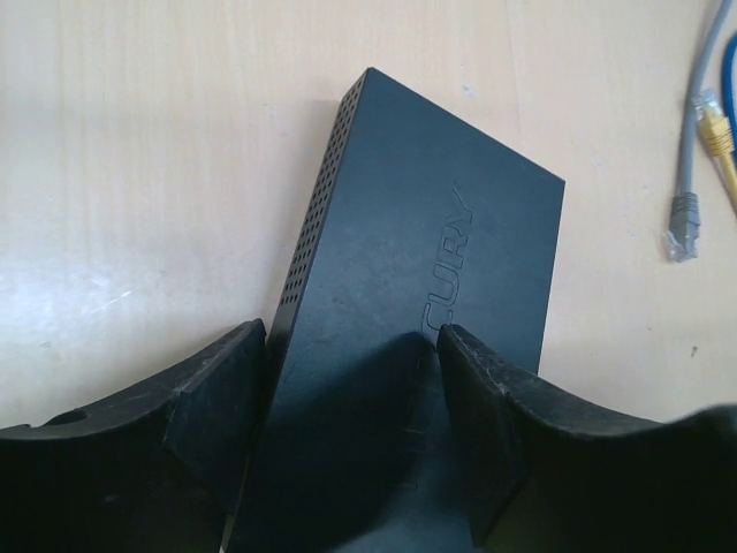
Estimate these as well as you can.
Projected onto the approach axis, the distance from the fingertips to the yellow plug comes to 17.4 centimeters.
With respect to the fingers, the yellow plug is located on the right.
